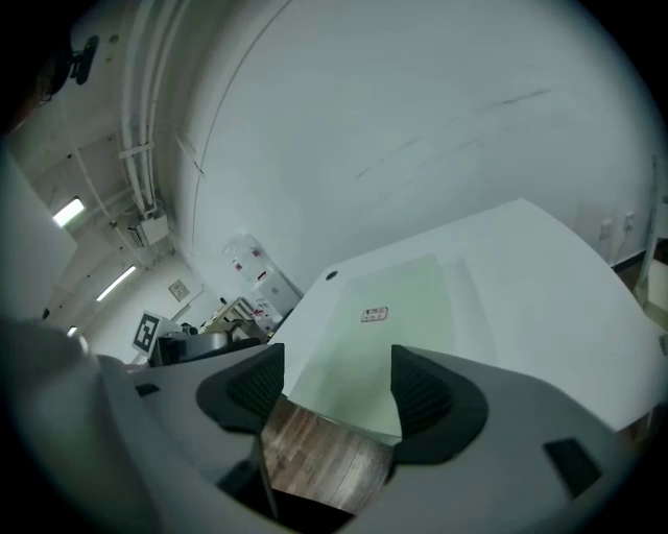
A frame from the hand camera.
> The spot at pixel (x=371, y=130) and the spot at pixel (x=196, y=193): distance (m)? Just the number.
1.880
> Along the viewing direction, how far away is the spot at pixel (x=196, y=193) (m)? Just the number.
1.324
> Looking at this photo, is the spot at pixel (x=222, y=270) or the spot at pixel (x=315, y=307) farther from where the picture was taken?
spot at pixel (x=222, y=270)
